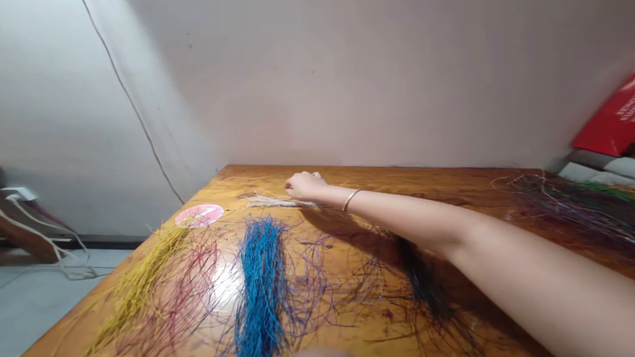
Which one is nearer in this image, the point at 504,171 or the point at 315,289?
the point at 315,289

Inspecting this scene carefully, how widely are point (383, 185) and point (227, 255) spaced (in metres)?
0.498

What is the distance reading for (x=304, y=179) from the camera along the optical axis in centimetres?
44.6

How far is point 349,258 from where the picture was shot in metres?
0.386

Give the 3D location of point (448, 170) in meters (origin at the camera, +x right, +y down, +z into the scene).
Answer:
(0.490, -0.042, 0.784)

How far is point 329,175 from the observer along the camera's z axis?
713 mm

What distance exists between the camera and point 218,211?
1.685ft

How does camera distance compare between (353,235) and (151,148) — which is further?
(151,148)

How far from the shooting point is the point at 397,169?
0.796m

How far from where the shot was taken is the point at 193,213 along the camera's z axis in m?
0.502

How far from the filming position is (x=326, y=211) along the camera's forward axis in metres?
0.515

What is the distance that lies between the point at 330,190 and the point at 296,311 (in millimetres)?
244

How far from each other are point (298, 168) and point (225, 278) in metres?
0.530

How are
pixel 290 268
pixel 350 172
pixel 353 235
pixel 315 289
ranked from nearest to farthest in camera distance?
pixel 315 289 → pixel 290 268 → pixel 353 235 → pixel 350 172

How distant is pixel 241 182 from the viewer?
65.8 centimetres

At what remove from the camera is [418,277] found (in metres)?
0.336

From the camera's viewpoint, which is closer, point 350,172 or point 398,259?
point 398,259

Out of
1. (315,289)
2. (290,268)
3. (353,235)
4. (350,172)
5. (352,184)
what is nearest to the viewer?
(315,289)

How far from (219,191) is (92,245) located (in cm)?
138.6

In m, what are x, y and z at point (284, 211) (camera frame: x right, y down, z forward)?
(-0.085, 0.109, 0.512)

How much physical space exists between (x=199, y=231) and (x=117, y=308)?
0.184 m

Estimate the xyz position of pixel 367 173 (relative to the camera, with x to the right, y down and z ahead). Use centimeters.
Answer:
(18.1, -2.5, 74.7)

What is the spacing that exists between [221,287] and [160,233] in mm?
220
